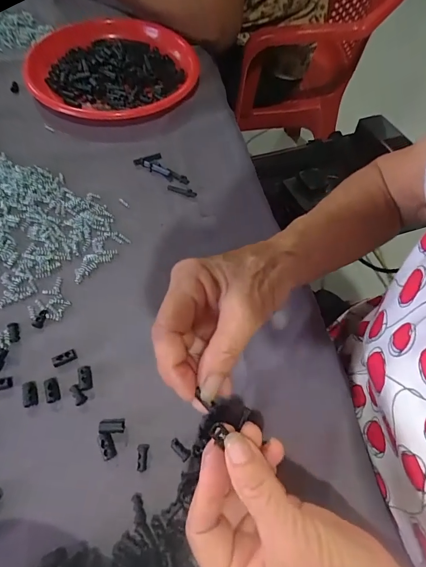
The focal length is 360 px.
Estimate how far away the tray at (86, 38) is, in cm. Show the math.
Opposite edges: (22, 74), (200, 66)
Real size ≈ 24.5 cm
Apparent size = √((200 − 22)² + (74 − 66)²) = 178 px
Depth = focal length × real size ÷ apparent size = 360 × 24.5 ÷ 178 = 49.6 cm
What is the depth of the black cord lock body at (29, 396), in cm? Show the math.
Opposite edges: (28, 381), (29, 407)
Real size ≈ 2.1 cm
Apparent size = √((29 − 28)² + (407 − 381)²) = 26 px
Depth = focal length × real size ÷ apparent size = 360 × 2.1 ÷ 26 = 29.1 cm
